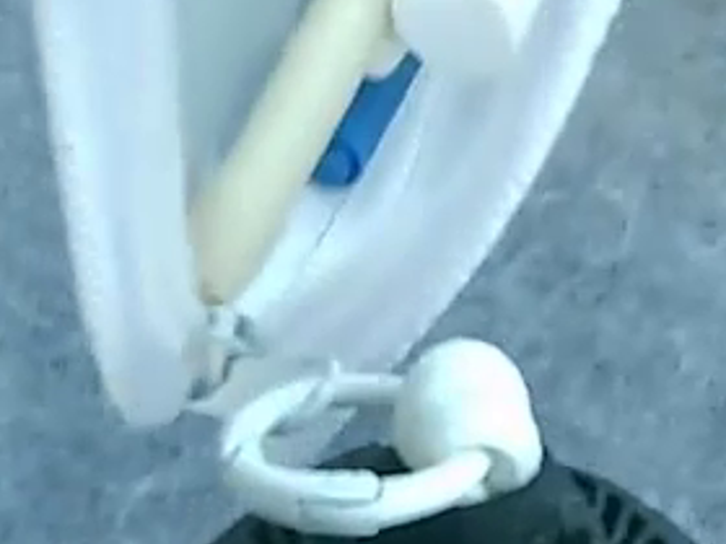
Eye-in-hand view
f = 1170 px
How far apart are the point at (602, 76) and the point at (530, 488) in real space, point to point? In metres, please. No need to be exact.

0.20

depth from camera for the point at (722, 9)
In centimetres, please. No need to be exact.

29

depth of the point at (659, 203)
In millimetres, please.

269

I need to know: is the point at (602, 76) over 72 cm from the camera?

no

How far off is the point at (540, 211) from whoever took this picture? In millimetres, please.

270

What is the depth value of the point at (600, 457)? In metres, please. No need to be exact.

0.24

